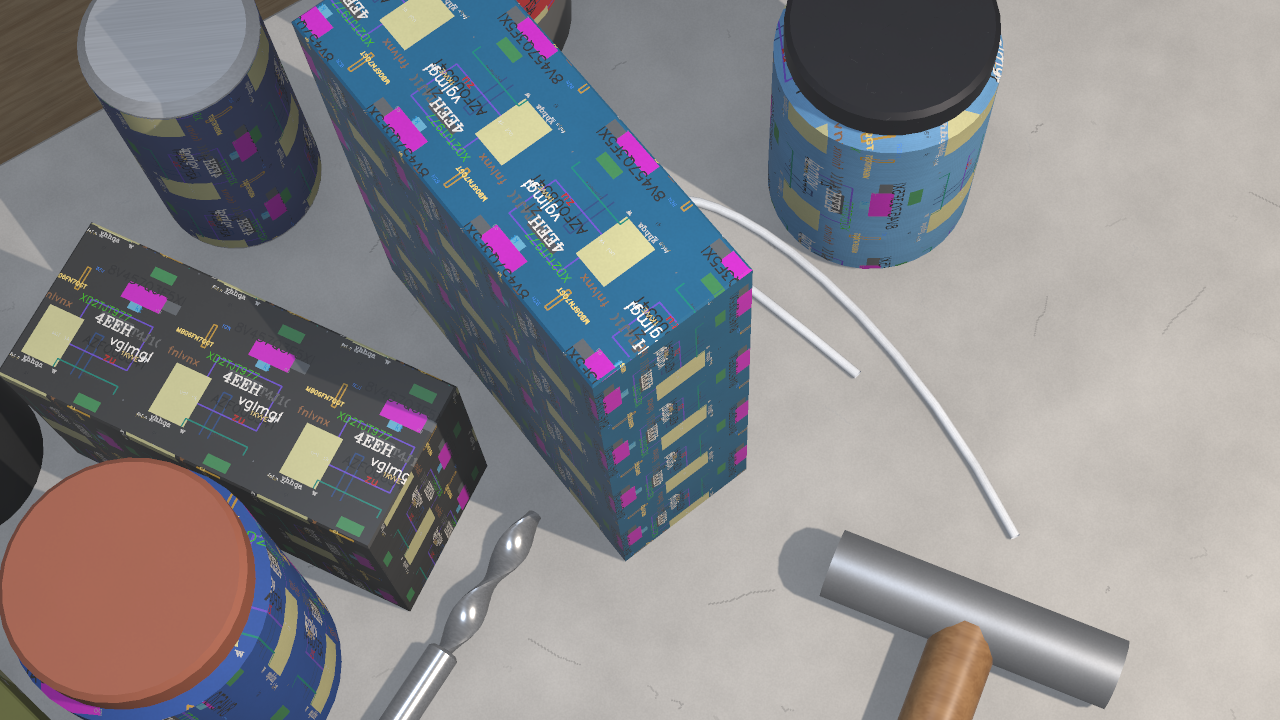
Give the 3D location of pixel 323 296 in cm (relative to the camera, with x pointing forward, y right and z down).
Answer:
(78.8, -12.8, -2.6)

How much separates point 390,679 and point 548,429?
4.71 inches

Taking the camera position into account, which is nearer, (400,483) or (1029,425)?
(400,483)

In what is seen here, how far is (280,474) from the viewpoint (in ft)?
2.180

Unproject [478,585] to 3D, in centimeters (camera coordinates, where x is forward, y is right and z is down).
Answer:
(73.1, -6.1, 8.5)

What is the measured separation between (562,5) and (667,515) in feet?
0.721

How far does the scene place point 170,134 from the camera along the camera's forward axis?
2.290 feet

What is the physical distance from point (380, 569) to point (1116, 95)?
36.2 centimetres

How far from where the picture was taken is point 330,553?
702mm

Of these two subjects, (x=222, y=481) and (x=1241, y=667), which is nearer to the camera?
(x=222, y=481)

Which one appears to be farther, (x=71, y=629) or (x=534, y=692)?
(x=534, y=692)

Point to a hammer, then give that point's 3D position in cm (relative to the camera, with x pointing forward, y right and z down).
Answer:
(970, 631), at (70.4, 11.9, 9.8)

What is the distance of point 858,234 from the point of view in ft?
2.450

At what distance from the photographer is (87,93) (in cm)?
129.5

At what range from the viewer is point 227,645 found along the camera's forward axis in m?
0.597

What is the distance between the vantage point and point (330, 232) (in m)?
0.798

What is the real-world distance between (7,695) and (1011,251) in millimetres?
420

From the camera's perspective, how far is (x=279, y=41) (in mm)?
831
